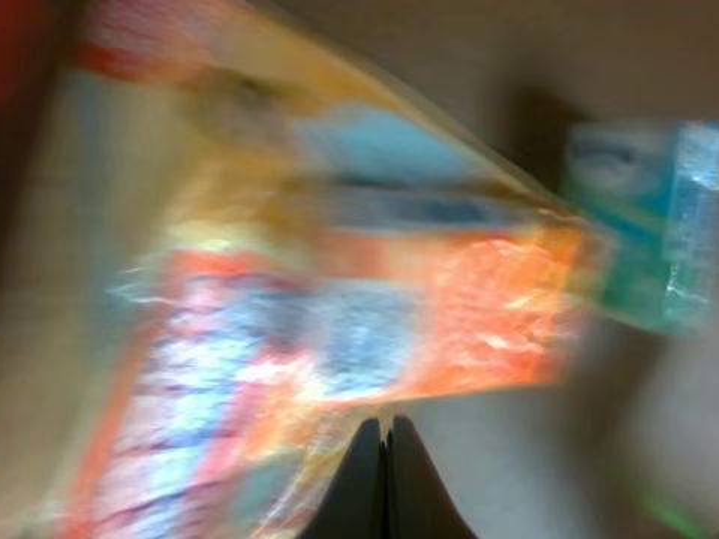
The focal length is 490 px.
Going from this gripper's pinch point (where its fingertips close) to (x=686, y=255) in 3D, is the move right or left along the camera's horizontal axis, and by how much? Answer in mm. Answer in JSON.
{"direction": "right", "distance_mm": 111}

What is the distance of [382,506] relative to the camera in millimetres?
67

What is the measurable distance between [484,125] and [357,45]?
5.6 centimetres

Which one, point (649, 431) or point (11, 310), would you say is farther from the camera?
point (649, 431)

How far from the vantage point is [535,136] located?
18.9 centimetres

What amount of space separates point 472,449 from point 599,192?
0.410 ft

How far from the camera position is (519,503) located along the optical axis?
238 mm

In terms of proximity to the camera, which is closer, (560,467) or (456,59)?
(456,59)

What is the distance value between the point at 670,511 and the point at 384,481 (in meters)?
0.322

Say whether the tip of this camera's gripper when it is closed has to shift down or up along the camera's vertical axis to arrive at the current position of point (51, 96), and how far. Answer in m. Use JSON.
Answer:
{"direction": "up", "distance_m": 0.080}

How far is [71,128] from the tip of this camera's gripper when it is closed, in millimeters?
117

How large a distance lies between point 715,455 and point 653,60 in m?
0.255

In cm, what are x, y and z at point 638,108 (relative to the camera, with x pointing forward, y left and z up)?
(20.5, -12.3, 7.1)

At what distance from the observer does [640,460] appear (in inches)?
10.54

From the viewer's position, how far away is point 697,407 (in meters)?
0.277

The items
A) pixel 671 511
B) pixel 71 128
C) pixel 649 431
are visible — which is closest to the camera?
pixel 71 128

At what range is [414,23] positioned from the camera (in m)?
0.161

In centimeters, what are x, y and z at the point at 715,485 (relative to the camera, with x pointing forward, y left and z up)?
(30.7, -23.8, -14.5)

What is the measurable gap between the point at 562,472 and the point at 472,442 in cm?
6.7

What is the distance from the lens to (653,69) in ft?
0.665

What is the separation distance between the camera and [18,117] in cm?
13.2

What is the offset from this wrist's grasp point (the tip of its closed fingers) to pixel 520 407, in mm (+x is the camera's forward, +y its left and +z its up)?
(127, -70, -31)

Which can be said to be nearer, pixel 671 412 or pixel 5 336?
pixel 5 336

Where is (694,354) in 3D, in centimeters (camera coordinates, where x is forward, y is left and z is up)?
(26.3, -19.1, -4.8)

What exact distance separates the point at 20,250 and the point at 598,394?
0.811 ft

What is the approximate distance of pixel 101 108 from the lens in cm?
13.5

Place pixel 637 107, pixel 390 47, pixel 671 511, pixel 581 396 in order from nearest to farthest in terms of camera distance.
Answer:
pixel 390 47, pixel 637 107, pixel 581 396, pixel 671 511
